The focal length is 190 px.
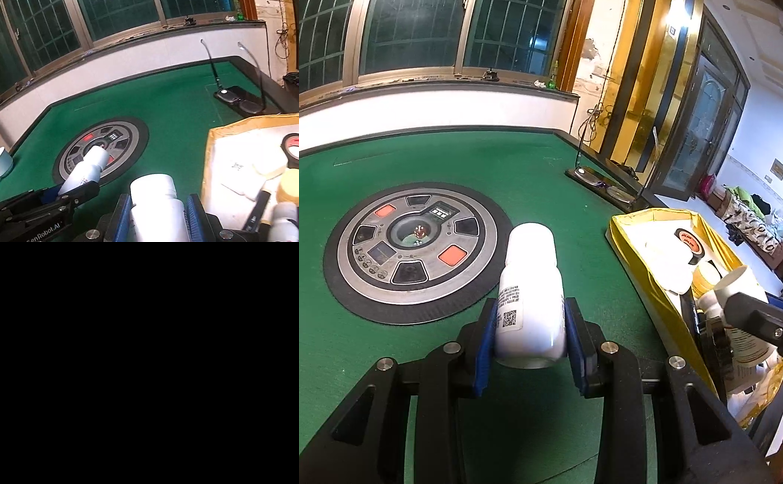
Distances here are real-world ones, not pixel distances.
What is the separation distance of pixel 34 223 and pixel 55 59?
1.742 m

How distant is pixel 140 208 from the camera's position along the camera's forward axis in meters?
0.101

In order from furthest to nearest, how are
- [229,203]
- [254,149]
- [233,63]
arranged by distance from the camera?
[233,63]
[254,149]
[229,203]

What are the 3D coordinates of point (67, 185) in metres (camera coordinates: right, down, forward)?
(-0.092, 0.069, 0.184)

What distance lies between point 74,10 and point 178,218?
5.301 feet

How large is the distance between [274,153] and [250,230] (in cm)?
11.0

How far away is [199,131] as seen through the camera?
33.3 cm

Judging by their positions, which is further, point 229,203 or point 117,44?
point 117,44

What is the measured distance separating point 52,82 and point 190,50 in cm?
112.5

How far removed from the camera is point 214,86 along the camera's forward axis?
1.573ft

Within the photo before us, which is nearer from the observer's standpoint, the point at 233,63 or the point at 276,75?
the point at 233,63

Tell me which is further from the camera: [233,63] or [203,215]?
[233,63]

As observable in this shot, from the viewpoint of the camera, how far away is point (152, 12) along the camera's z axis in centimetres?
127.1

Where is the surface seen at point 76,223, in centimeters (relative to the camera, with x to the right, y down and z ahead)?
(-11.2, 14.8, 22.8)

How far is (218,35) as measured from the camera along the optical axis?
1205 millimetres

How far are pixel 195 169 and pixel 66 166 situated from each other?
26.5 cm

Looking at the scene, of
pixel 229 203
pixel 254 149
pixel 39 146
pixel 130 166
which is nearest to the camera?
pixel 229 203

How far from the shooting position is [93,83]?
1.414m

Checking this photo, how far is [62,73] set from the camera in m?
1.369

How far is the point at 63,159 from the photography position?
38.4cm

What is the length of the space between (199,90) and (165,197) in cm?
41.3

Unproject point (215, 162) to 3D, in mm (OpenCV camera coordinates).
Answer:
(91, 55, 237)

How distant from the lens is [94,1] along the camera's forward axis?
4.062ft
